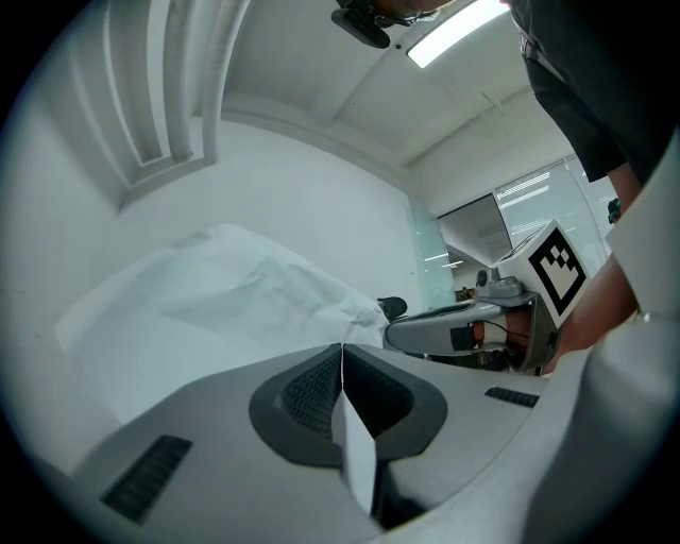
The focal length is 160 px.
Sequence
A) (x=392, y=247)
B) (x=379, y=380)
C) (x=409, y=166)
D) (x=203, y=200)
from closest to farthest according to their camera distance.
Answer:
(x=379, y=380), (x=203, y=200), (x=392, y=247), (x=409, y=166)

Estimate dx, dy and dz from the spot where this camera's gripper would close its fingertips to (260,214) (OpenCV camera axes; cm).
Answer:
(-49.9, -40.0, 77.2)

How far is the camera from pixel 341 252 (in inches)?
45.06

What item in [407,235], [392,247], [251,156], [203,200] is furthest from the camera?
[407,235]

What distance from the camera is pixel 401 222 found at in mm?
1737

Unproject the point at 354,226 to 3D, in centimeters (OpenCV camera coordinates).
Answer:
(10.1, -36.5, 129.0)

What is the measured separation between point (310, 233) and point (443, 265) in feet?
6.348

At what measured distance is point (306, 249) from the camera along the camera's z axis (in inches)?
39.09

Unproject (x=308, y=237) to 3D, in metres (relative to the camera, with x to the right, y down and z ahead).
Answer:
(-0.218, -0.221, 1.025)

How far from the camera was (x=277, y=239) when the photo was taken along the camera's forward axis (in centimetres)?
90.4

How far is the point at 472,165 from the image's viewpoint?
5.371 ft

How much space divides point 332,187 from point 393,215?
0.780 meters

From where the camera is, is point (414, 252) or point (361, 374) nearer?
point (361, 374)

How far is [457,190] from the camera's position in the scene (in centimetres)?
191.7

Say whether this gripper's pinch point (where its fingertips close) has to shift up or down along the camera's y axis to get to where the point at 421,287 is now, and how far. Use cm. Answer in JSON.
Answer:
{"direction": "down", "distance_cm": 12.2}

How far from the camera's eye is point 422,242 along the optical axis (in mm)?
1861

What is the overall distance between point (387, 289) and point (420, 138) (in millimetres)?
2288

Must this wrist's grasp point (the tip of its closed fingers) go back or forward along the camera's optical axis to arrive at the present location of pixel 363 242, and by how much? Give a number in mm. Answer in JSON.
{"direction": "forward", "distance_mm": 1191}

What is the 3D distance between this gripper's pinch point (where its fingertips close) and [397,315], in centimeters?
117.2

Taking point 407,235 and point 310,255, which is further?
point 407,235

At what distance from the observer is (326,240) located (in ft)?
3.611

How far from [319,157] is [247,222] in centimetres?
98.6

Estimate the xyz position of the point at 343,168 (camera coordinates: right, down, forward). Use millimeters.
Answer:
(17, -1041, 1461)

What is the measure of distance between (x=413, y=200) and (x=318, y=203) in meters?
1.655

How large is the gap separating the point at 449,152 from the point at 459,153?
143mm

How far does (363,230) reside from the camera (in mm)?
1342

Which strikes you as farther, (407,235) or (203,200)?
(407,235)
